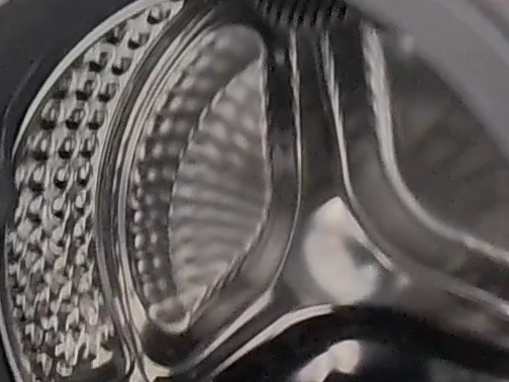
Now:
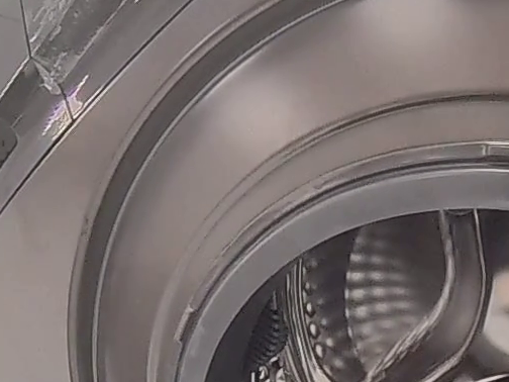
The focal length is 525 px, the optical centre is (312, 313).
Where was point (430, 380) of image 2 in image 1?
[245, 318]
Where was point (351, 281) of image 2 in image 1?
[171, 204]
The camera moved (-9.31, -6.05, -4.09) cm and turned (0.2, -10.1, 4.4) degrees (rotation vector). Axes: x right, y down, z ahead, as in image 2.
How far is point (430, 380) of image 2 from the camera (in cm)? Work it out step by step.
Match in image 1: (245, 318)
Lens distortion: small
With the camera's turn undone = (245, 318) rotated by (-0.2, 10.1, -4.4) degrees = (338, 321)
Disparity in x = 338 - 430 = -92 px
Pixels from centre = 338 - 312 = 26 px
Depth = (focal length * move right - pixels from centre * move ahead) / disparity = (525 * (-9.31) - 26 * (-4.09)) / (-92) = (-4887.75 - (-106.34)) / (-92) = -4781.41 / (-92) = 52.0 cm
